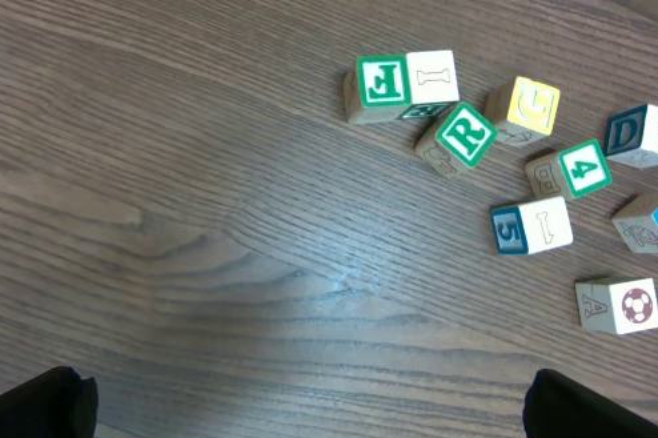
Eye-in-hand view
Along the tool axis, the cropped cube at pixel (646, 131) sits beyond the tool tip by 20 cm.
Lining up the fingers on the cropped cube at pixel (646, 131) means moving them 22 cm right and 2 cm up.
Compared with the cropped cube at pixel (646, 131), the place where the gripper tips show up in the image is lower.
